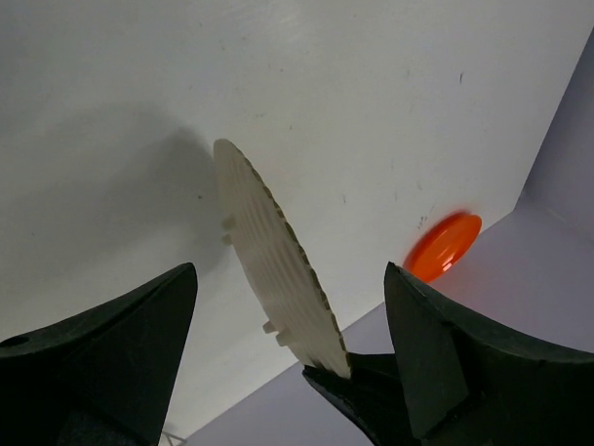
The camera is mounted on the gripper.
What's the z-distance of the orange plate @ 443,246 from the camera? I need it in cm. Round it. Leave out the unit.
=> 61
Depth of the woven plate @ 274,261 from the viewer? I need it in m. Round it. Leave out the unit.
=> 0.18
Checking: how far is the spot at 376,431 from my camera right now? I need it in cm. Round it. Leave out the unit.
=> 16
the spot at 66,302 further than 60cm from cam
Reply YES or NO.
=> NO.
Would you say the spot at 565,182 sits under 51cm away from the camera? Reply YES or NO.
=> NO.
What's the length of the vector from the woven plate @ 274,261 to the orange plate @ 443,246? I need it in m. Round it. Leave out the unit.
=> 0.50
